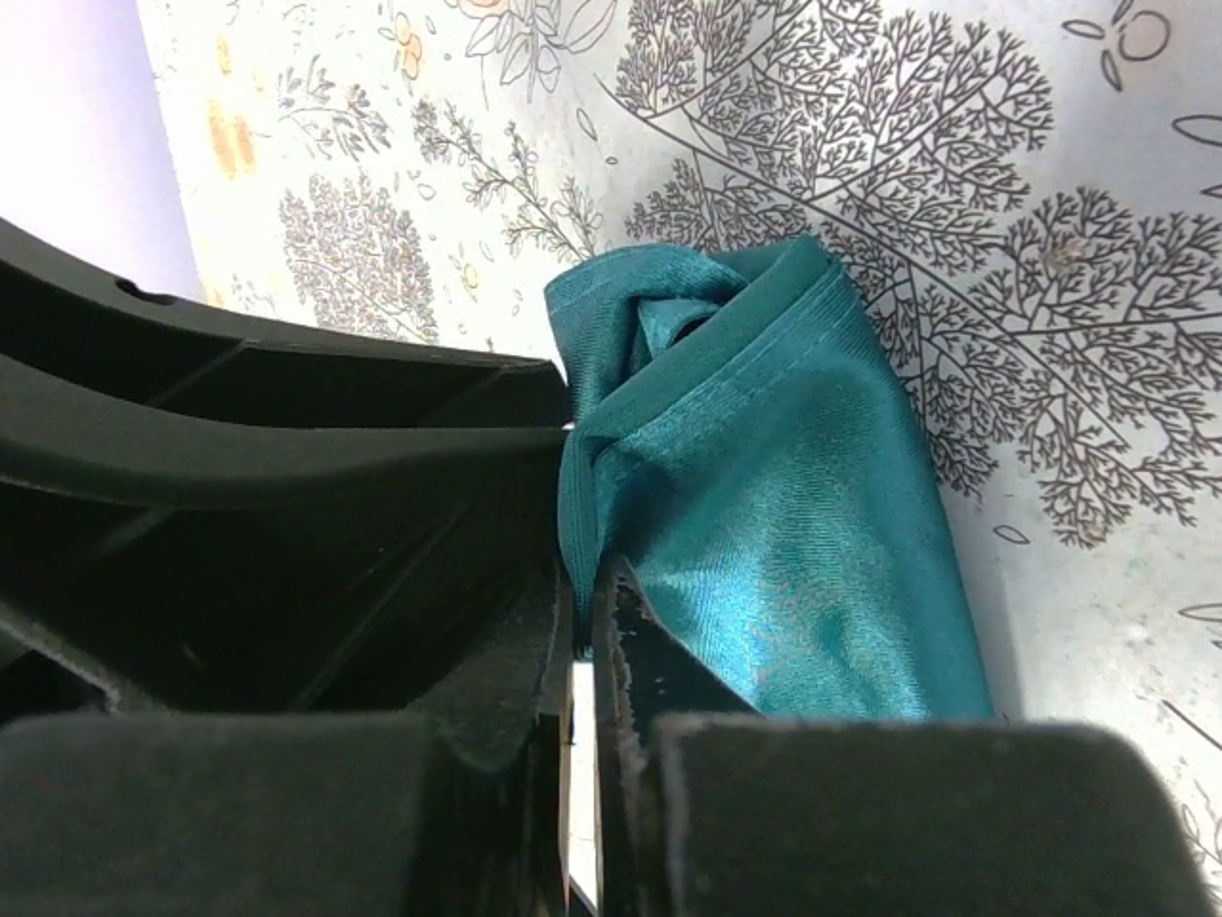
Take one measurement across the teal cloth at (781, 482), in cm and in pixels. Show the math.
Real span: about 6.2 cm
Edge pixels: (559, 495), (931, 474)
Apparent span = sqrt((931 - 559)^2 + (495 - 474)^2) = 373 px
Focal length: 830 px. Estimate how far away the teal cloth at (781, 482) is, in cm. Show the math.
Depth = focal length * real span / apparent span = 830 * 6.2 / 373 = 13.8 cm
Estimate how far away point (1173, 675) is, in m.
0.119
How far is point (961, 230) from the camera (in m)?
0.124
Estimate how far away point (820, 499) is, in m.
0.141
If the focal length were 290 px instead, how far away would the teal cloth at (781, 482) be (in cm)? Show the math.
Depth = focal length * real span / apparent span = 290 * 6.2 / 373 = 4.8 cm
